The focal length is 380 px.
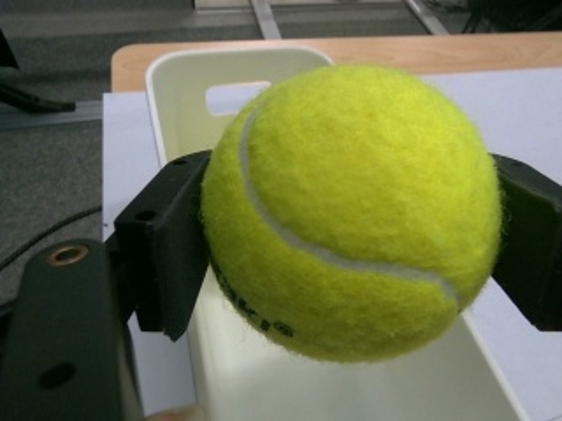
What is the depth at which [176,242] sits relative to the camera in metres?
0.084

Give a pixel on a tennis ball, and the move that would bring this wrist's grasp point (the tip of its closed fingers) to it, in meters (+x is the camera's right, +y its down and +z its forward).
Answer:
(350, 211), offset (-0.003, 0.005, -0.038)

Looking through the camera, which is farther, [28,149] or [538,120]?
[28,149]

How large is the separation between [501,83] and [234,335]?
14.55 inches

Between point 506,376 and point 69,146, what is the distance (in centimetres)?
124.4

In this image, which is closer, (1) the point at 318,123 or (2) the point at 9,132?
(1) the point at 318,123

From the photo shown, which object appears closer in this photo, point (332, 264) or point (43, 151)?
point (332, 264)

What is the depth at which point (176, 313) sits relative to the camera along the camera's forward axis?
85 millimetres

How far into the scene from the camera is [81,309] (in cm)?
6.3

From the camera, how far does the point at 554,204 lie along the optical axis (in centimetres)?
7.4

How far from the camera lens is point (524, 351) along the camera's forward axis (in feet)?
0.717

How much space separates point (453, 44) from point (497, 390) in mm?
455

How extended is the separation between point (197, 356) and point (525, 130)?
14.17 inches

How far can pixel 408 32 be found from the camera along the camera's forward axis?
1.733 meters

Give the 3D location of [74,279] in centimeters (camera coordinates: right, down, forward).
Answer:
(-3.6, 1.2, 7.0)

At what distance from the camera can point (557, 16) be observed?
132.5cm

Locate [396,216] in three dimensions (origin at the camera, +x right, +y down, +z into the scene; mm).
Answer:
(21, 1, 68)

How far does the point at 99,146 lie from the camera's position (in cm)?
117.9
